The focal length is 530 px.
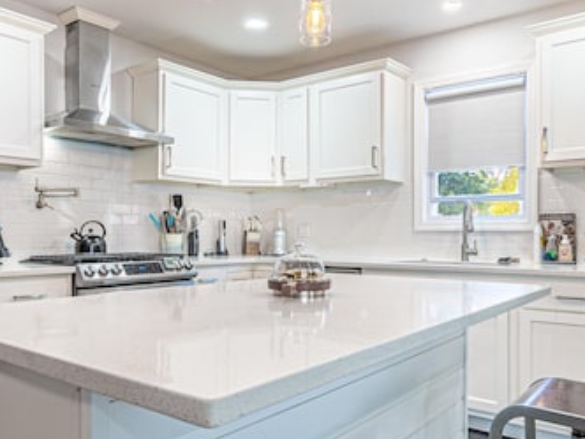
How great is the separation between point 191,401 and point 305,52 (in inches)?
163

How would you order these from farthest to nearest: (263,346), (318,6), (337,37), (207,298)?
(337,37) > (318,6) > (207,298) > (263,346)

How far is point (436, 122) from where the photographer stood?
3904 mm

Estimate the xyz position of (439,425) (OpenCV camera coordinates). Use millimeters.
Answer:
(529, 740, 1846)

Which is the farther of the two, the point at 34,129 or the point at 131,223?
the point at 131,223

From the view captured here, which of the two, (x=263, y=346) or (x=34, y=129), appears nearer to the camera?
(x=263, y=346)

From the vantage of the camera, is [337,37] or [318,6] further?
[337,37]

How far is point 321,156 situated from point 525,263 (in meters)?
1.68

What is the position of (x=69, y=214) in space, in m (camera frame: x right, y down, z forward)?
(-1.50, -0.03, 3.72)

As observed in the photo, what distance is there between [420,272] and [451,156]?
101 cm

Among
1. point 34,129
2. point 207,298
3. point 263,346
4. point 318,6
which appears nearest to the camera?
point 263,346

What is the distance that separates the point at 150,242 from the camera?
165 inches

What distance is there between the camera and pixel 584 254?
10.4 feet

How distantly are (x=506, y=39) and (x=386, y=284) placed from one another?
8.11 ft

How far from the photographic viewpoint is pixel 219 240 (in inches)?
181

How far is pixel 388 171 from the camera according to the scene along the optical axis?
3846 mm

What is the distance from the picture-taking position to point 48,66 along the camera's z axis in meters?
3.67

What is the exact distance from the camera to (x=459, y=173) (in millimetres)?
3816

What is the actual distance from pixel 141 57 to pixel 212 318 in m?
3.54

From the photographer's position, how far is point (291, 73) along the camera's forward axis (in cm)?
485

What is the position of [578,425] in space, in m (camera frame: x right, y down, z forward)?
(0.68, 0.49, 1.20)

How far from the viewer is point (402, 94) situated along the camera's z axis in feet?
13.0

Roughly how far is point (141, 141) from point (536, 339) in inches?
113
